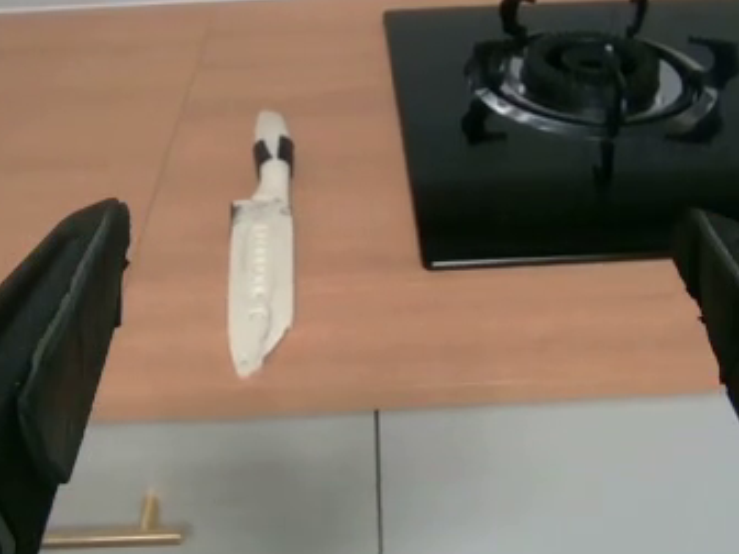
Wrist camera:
Input: Give me the depth of the knife at 258,253. A rough figure will do.
Output: 0.46 metres
Input: From this photo, how wide is the knife at 258,253? A rough figure will do.
Output: 0.04 metres
